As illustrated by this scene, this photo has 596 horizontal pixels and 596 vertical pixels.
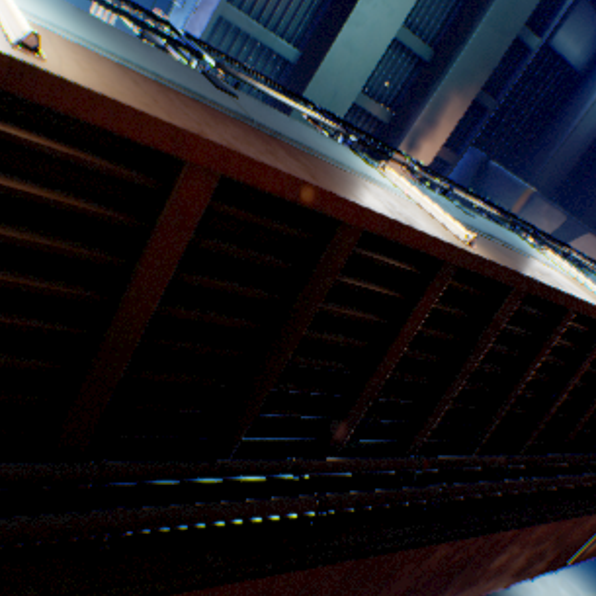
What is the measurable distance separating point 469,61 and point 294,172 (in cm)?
2131

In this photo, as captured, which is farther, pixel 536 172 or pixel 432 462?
pixel 536 172

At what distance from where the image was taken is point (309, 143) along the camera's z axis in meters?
7.05

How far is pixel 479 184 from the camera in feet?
101

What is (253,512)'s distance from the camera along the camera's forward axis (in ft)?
21.0

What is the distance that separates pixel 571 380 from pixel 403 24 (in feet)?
55.9

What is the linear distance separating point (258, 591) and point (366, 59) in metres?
19.1

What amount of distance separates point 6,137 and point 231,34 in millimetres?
18140

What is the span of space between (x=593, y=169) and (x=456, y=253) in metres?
35.2

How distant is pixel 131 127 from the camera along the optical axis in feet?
14.2

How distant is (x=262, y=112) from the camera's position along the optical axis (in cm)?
705

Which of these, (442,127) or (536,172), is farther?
(536,172)

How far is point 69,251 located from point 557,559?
12663 millimetres

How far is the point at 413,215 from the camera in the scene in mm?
7096

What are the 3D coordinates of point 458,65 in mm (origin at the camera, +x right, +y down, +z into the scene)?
(6219, -8970, 23754)

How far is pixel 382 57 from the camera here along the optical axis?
23834 millimetres

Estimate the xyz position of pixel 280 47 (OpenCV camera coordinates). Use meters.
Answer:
(-0.54, -8.52, 21.22)

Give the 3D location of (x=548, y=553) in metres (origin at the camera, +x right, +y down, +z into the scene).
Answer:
(5.06, 5.13, 12.42)

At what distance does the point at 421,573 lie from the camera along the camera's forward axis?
350 inches

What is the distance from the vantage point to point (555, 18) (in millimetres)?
26789

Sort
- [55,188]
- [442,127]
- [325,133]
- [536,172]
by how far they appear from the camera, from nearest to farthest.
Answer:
1. [55,188]
2. [325,133]
3. [442,127]
4. [536,172]

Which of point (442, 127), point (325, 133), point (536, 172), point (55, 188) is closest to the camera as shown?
point (55, 188)
